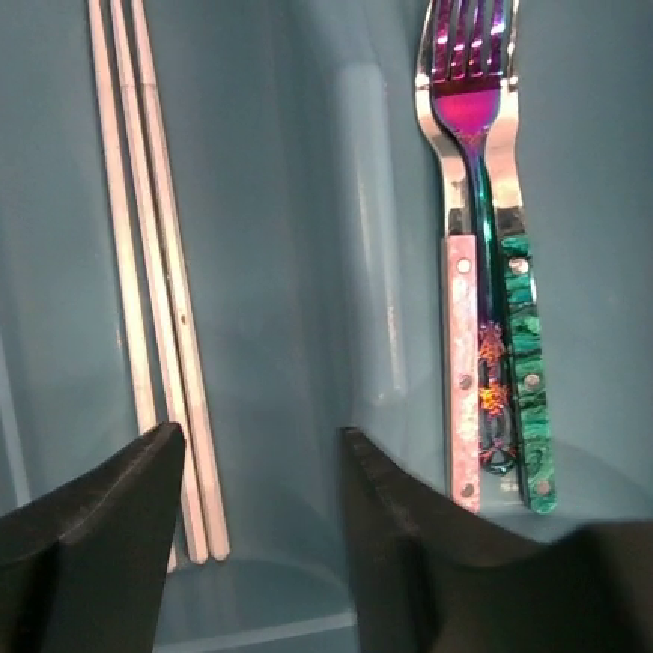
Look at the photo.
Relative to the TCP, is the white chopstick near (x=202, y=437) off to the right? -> no
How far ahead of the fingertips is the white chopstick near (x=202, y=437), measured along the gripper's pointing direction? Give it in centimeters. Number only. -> 4.0
